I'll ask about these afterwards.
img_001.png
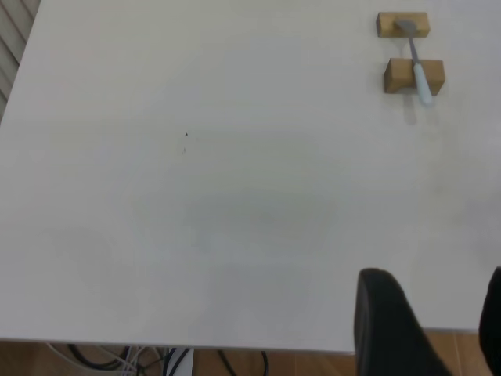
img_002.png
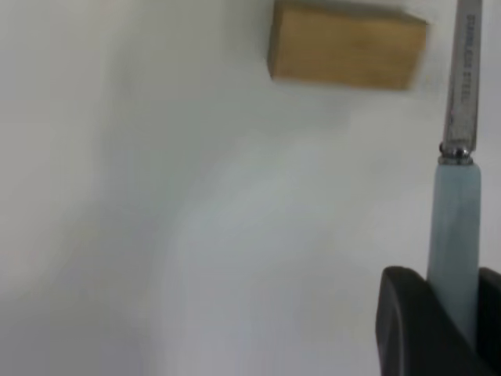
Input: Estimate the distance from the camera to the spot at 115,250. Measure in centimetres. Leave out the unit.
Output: 30.0
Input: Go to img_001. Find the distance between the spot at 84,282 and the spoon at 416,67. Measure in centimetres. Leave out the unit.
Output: 42.8
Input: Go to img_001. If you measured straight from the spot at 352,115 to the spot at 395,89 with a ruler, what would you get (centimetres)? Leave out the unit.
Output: 6.0
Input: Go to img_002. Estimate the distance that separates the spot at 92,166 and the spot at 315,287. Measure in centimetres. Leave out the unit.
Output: 16.2
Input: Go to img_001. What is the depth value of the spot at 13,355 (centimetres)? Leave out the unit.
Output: 120.5
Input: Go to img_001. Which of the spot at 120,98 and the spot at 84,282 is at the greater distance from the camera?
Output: spot at 120,98
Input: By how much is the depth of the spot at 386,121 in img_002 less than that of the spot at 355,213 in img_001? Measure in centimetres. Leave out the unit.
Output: 24.7
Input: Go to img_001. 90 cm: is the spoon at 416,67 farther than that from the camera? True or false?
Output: False.
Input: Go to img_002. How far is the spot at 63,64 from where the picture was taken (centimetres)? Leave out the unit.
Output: 24.0
